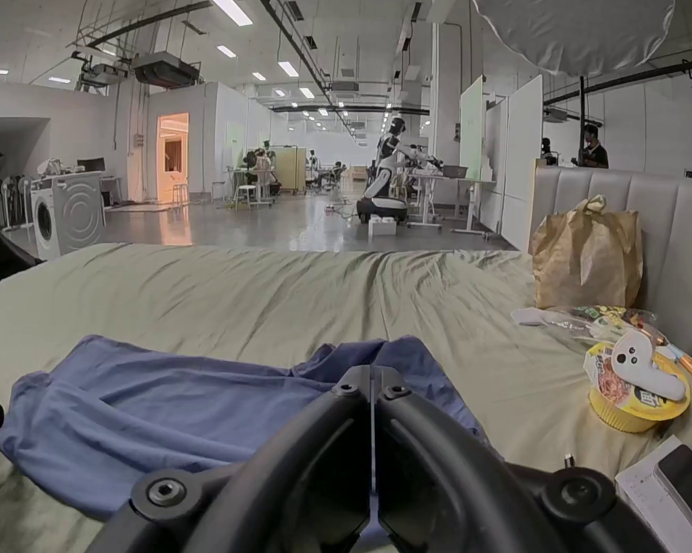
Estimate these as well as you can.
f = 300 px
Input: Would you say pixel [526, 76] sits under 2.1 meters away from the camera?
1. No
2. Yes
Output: 1
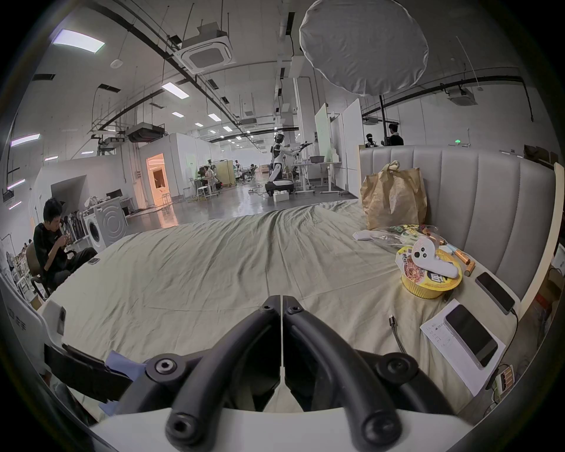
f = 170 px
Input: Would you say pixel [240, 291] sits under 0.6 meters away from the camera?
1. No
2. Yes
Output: 2
